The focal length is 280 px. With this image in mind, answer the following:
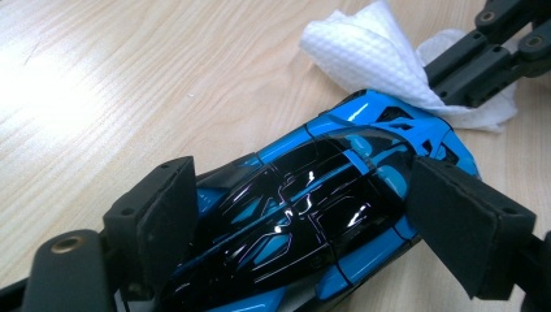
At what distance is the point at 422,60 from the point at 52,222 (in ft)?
0.703

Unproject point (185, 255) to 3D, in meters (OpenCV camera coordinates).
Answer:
(-0.026, 0.028, 0.079)

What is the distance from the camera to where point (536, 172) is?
13.7 cm

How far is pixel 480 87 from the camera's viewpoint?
0.414ft

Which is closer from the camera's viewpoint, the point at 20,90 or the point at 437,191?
the point at 437,191

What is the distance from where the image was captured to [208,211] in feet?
0.300

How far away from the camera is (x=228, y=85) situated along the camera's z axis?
0.572 feet

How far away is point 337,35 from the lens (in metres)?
0.130

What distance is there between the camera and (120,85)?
0.177 metres

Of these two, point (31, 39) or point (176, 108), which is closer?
point (176, 108)

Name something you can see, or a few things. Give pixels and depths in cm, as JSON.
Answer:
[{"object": "toy car", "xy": [312, 195], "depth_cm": 9.3}]

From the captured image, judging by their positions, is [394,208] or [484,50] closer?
[394,208]

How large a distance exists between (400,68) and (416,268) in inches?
3.37

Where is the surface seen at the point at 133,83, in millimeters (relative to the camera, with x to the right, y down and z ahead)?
(-90, -46, 177)

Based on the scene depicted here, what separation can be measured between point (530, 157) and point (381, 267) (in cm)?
11.1

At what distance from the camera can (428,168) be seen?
79 mm

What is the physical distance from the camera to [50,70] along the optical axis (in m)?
0.186

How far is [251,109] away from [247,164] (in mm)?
62
